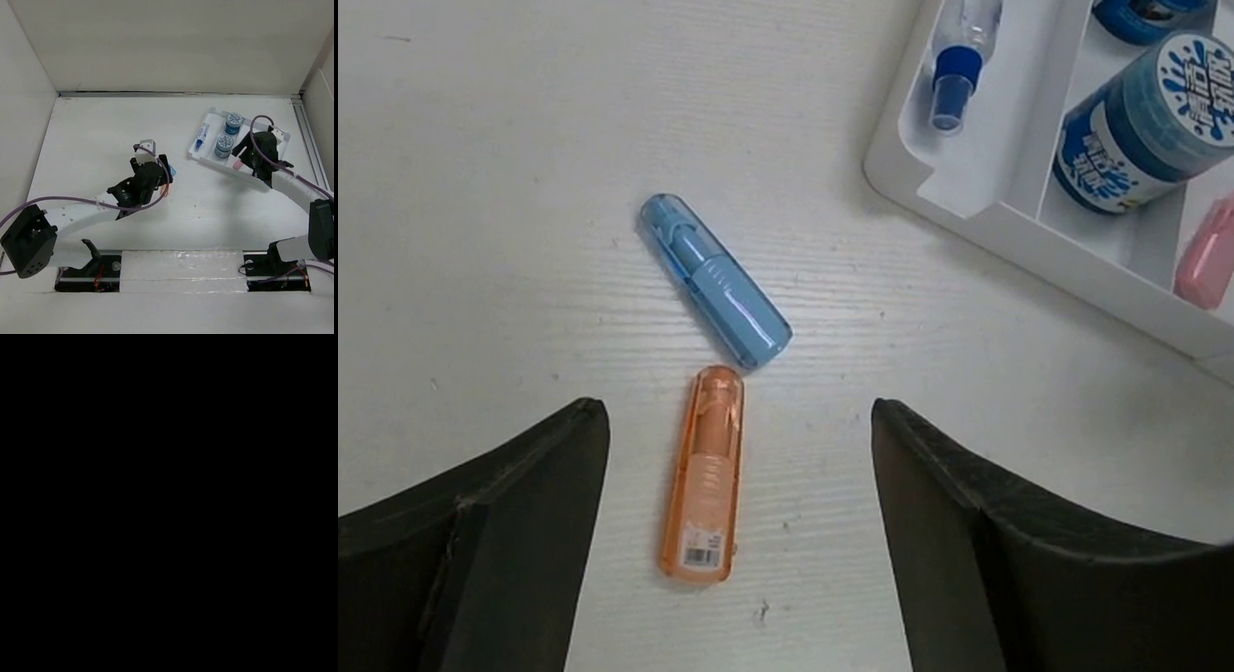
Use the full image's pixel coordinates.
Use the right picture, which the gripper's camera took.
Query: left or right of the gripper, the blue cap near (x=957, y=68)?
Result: Should be right.
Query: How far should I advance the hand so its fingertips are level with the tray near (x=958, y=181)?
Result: Around 0.191m forward.
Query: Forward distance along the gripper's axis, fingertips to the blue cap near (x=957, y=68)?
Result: About 0.225m along the axis.
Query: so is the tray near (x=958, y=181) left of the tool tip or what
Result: no
